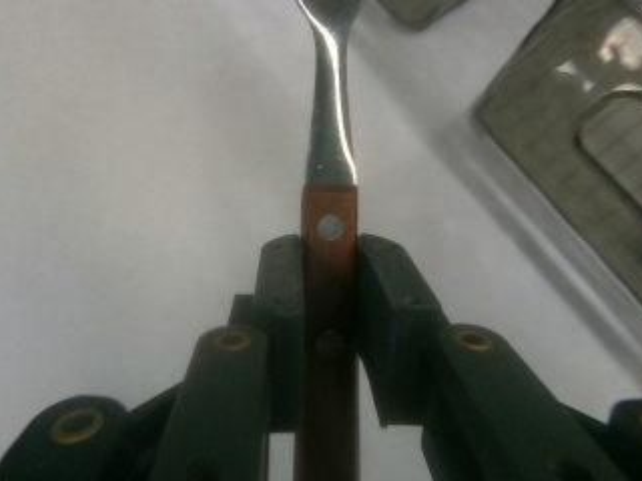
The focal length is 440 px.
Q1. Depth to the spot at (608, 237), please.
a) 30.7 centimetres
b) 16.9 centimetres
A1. b

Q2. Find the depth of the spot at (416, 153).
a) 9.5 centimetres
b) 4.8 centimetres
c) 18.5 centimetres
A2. c

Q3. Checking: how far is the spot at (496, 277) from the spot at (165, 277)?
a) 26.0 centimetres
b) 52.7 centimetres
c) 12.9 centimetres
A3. c

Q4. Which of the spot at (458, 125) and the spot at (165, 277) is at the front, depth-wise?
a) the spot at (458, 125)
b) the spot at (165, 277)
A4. b

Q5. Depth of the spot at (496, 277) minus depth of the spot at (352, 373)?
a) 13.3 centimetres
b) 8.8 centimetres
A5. b

